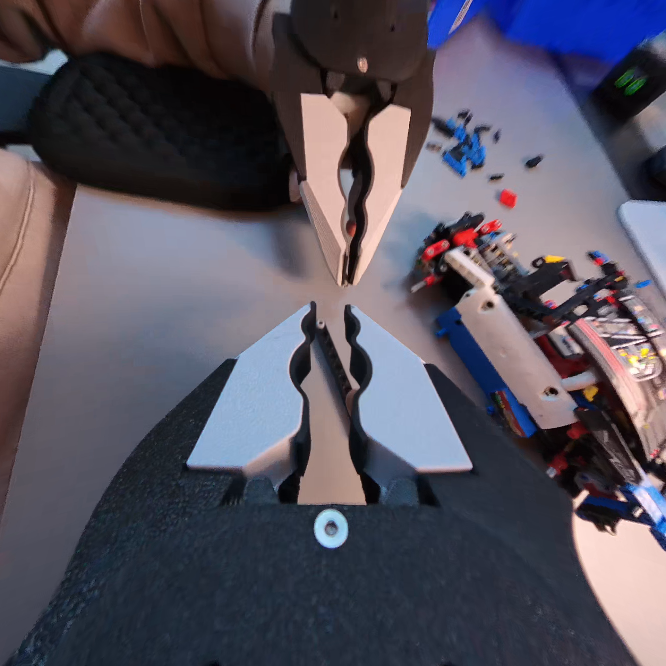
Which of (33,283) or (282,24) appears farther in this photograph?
(33,283)

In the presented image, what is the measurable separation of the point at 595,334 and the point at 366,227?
14.4cm

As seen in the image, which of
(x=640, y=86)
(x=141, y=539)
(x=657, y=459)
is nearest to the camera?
(x=141, y=539)

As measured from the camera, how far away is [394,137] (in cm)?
16.0

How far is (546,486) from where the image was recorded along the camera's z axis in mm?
193

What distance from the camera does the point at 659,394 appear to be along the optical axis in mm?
160

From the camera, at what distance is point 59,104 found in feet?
0.629

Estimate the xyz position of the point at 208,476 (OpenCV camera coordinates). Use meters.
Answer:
(-0.027, 0.032, 0.062)

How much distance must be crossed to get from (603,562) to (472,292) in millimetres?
201

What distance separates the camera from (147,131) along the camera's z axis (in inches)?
7.89

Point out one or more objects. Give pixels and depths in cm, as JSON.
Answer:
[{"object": "beam", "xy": [333, 357], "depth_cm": 19.2}, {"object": "black cushioned seat", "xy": [162, 133], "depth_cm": 20.2}, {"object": "blue box", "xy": [540, 21], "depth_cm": 41.1}]

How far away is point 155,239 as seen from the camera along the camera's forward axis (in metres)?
0.194

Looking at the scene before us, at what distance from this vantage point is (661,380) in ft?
0.535

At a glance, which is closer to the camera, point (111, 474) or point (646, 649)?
point (111, 474)

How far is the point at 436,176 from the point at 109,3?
0.286 metres

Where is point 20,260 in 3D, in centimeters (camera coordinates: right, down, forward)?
(-18.9, -4.4, 16.9)

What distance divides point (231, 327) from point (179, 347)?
33 millimetres

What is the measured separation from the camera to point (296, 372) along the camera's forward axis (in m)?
0.095
